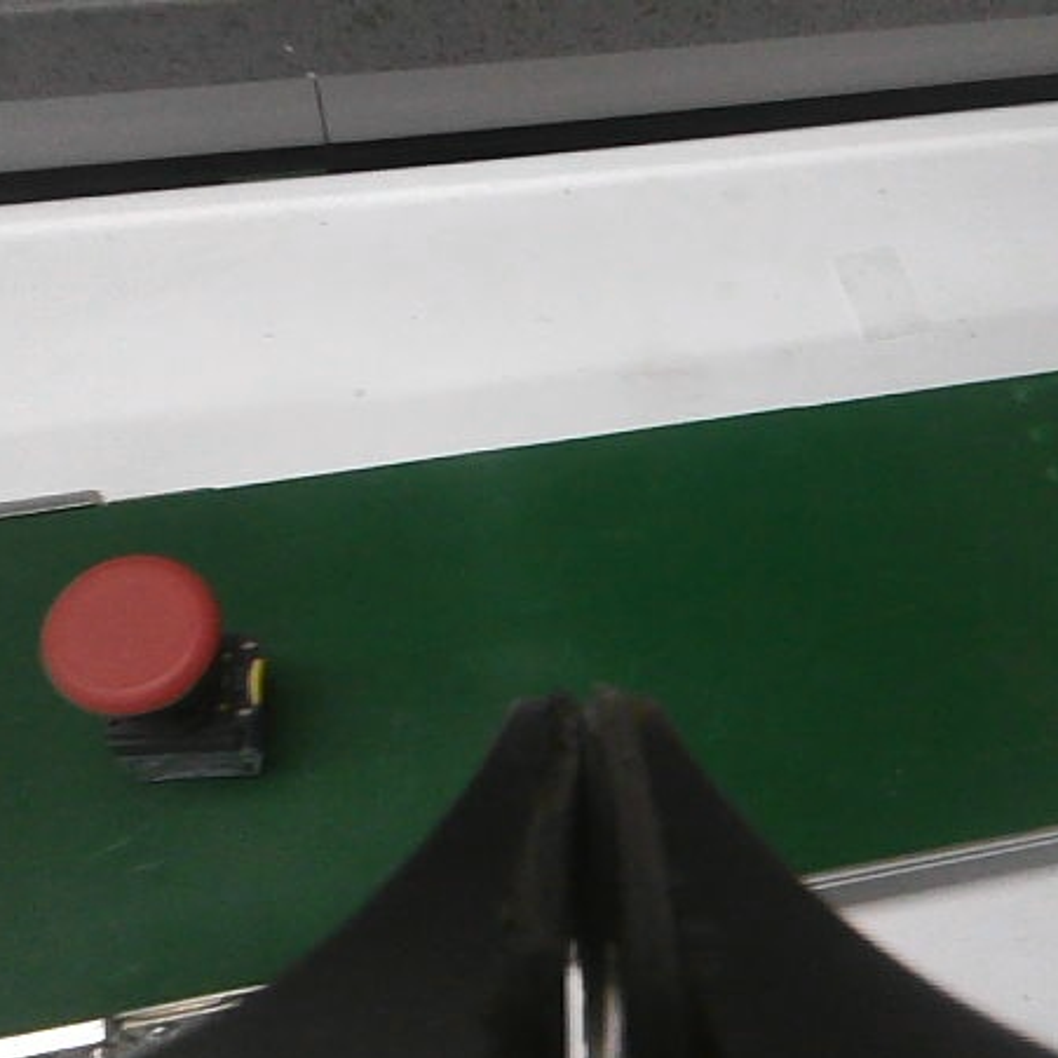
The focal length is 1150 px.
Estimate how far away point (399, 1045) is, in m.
0.061
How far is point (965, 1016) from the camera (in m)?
0.065
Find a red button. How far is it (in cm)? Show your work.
Location: (132, 634)
Endpoints: (75, 579), (186, 690)
Size in pixels = √((186 − 75)² + (690 − 579)²) = 157 px
Physical size ≈ 3.8 cm
Depth = focal length × physical size ÷ size in pixels = 1150 × 3.8 ÷ 157 = 27.8 cm
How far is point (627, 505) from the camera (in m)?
0.360
